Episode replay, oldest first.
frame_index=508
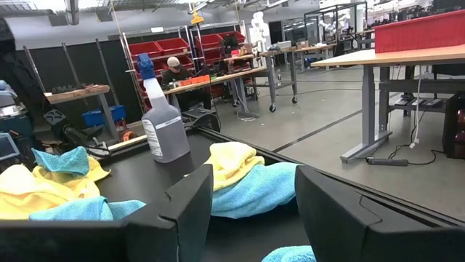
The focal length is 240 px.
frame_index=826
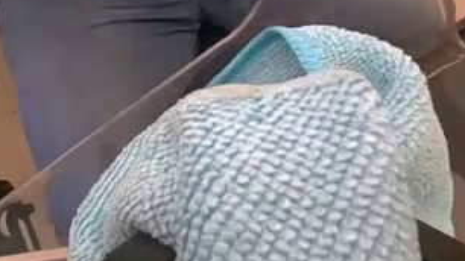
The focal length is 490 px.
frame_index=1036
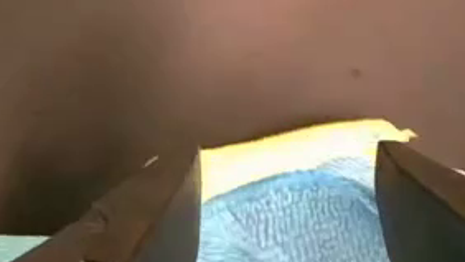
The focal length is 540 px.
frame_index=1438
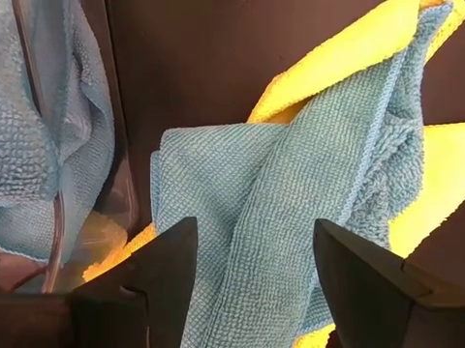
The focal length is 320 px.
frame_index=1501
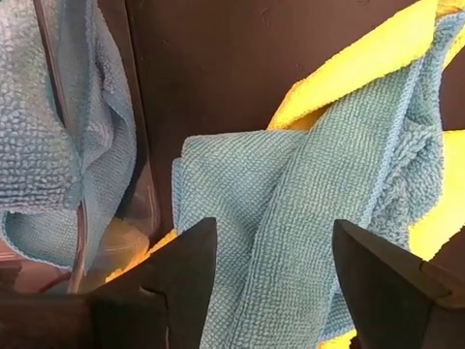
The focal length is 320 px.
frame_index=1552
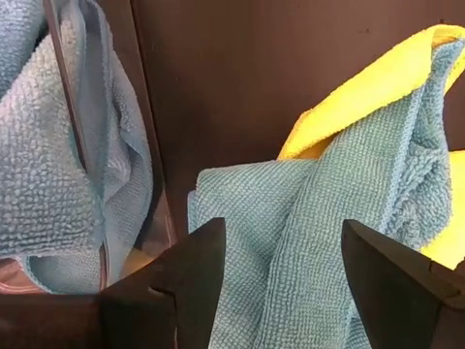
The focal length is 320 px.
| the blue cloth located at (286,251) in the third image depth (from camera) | 0.17 m. |
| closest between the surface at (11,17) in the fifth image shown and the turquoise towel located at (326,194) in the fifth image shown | The surface at (11,17) in the fifth image shown. |
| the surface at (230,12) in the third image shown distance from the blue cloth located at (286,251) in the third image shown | 0.08 m. |
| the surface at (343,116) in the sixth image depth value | 0.14 m. |
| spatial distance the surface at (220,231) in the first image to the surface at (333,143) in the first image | 2.46 m. |
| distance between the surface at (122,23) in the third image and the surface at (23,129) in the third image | 0.05 m. |
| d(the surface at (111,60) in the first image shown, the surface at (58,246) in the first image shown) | 4.93 m. |
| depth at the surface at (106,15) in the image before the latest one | 0.18 m. |
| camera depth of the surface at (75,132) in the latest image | 0.10 m. |
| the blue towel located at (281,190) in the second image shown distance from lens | 0.07 m. |
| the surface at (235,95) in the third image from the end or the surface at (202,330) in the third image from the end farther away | The surface at (235,95) in the third image from the end. |
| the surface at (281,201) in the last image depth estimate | 0.14 m. |
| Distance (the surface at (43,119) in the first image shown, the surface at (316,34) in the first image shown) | 5.75 m. |
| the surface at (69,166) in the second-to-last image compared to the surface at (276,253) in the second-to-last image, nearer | The surface at (69,166) in the second-to-last image. |
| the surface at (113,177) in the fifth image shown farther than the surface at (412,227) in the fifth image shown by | 0.03 m. |
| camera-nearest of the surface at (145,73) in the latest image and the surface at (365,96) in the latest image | The surface at (365,96) in the latest image. |
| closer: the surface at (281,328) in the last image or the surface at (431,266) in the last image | The surface at (431,266) in the last image. |
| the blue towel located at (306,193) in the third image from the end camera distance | 0.13 m. |
